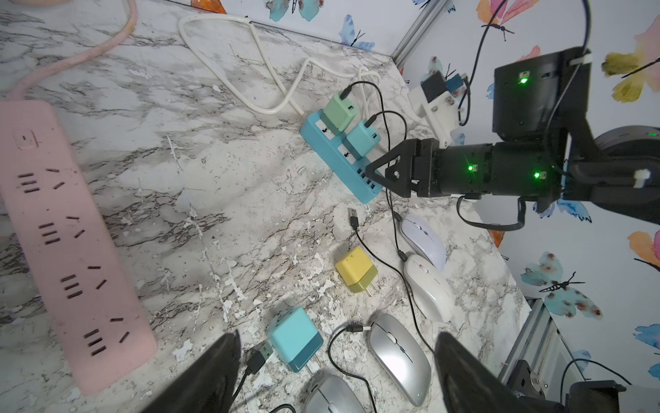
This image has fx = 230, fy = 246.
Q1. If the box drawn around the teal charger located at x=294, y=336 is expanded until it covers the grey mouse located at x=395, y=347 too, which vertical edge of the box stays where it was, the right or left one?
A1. Left

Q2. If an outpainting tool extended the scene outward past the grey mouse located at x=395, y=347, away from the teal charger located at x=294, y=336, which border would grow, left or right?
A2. Right

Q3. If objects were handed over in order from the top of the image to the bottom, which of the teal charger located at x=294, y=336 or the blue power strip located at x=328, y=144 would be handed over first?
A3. The blue power strip

